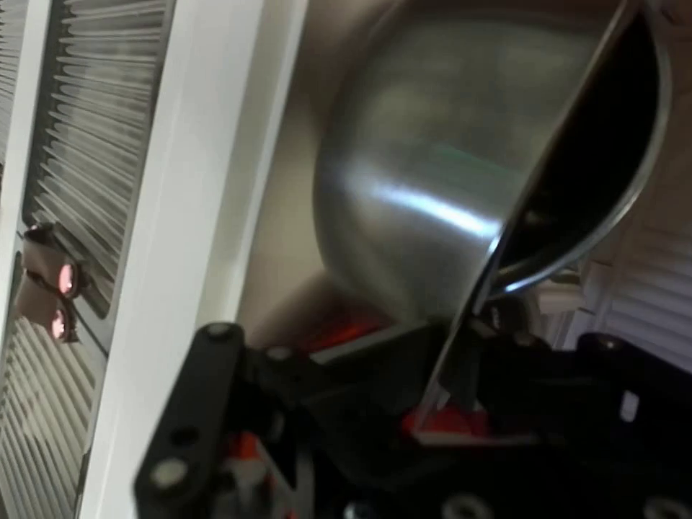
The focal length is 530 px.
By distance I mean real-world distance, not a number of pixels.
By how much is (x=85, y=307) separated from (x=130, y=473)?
0.093m

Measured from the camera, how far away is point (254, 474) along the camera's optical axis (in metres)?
0.093

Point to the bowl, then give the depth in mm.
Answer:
(430, 159), 159 mm

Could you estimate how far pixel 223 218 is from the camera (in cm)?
17.5

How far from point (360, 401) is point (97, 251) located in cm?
21.9

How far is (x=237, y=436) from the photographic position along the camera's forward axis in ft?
0.311

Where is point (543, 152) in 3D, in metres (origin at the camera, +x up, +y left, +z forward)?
(0.028, -0.052, 0.143)

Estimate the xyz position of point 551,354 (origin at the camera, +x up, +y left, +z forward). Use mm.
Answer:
(-23, -49, 128)

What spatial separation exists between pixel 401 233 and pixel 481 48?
5.9 cm

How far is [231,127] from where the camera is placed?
0.171m

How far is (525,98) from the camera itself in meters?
0.147

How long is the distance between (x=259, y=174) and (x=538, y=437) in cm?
11.6

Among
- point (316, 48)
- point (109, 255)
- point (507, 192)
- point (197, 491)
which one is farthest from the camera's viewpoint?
point (109, 255)

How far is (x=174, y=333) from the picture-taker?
0.190m

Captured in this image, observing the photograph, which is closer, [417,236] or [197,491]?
[197,491]

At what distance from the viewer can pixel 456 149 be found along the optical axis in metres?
0.155

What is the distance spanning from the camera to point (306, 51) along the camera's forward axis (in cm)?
17.3

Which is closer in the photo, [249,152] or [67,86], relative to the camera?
[249,152]
